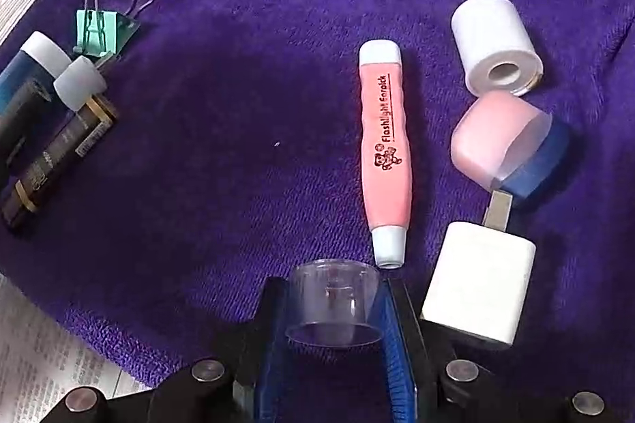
To widen the gap between the pink tube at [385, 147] and the white roll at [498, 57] by moving only the pink tube, should it be shoved left or right in the image?
Answer: left
If the arm swaps the places of the white roll and the pink tube, which way does the white roll travel in the image, right or left?
Answer: left
